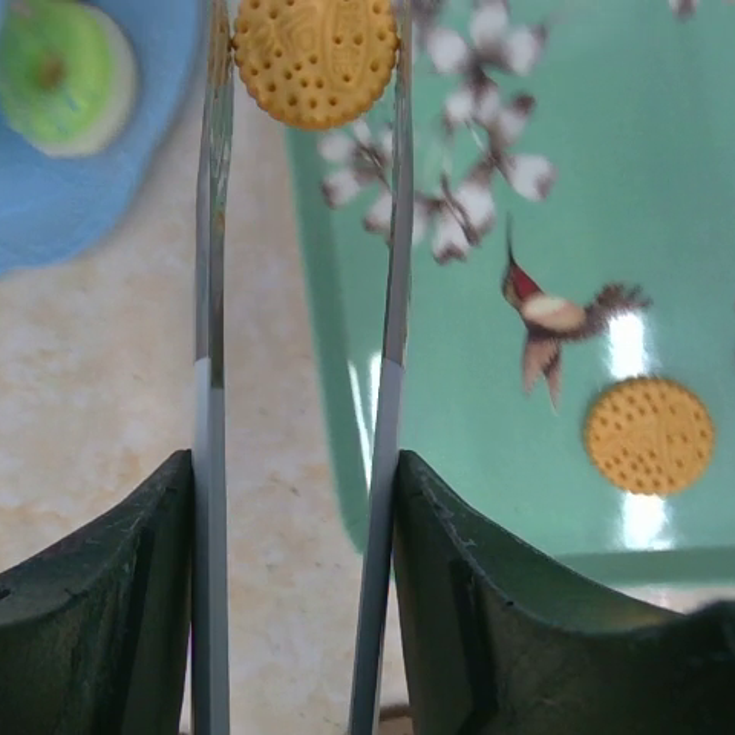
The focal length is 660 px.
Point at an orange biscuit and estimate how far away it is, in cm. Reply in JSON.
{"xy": [648, 432], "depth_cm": 26.6}
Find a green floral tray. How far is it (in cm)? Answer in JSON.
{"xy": [620, 115], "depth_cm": 26.7}
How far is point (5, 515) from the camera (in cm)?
36.4
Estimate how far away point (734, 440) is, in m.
0.27
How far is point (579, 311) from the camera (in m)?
0.28
